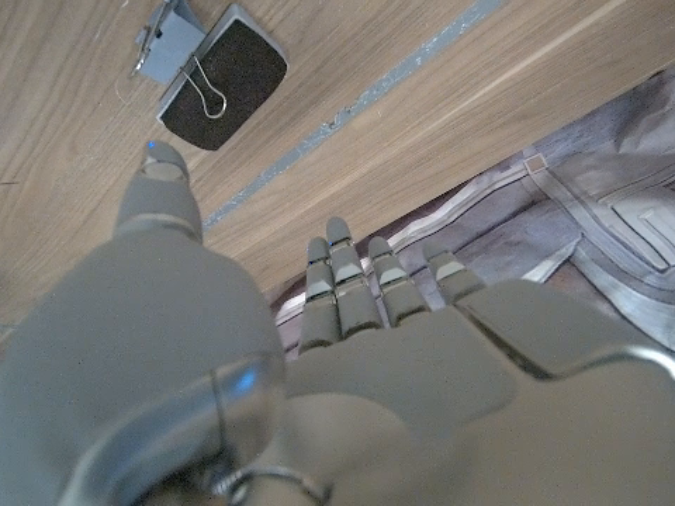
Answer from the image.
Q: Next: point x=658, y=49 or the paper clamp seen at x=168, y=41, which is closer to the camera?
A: Going with the paper clamp seen at x=168, y=41.
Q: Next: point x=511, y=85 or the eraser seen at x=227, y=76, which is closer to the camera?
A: Going with the eraser seen at x=227, y=76.
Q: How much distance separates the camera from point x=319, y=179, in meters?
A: I'd estimate 0.426 m.
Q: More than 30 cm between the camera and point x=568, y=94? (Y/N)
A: Y.
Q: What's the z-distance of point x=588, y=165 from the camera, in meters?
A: About 0.456 m.
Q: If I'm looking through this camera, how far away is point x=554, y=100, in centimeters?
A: Point x=554, y=100 sits about 41.8 cm away.
